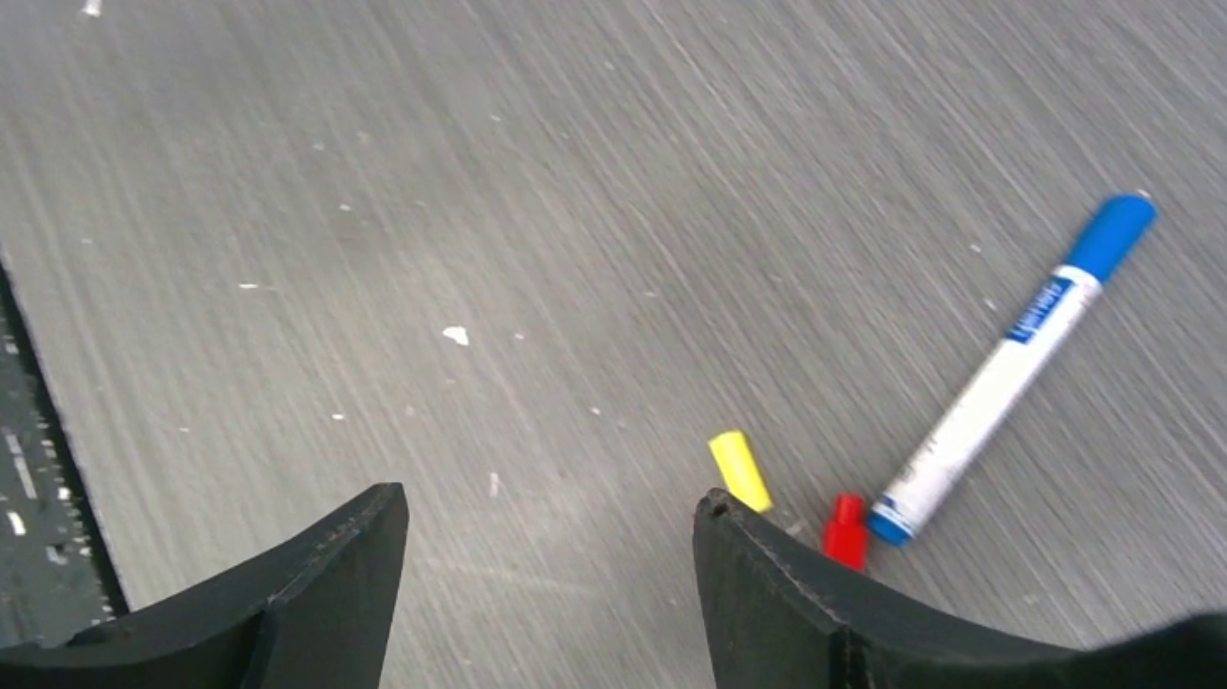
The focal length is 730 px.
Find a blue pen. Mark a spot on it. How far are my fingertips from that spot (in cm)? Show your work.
Where the fingertips would meet: pixel (543, 504), depth ≈ 14.9 cm
Blue pen: pixel (918, 491), depth ≈ 24.7 cm
Ahead = object depth - fingertip depth = 24.7 - 14.9 = 9.8 cm
Right of the fingertips ≈ 12.5 cm
Down from the fingertips ≈ 0.8 cm
Distance = √(ahead² + right² + down²) = √(9.8² + 12.5² + 0.8²) = 15.9 cm
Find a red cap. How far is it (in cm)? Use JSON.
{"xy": [848, 537], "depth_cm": 25.3}
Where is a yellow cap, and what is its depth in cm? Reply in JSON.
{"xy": [743, 466], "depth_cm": 26.7}
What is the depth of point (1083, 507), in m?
0.247
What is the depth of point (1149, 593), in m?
0.240
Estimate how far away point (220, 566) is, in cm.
31.8
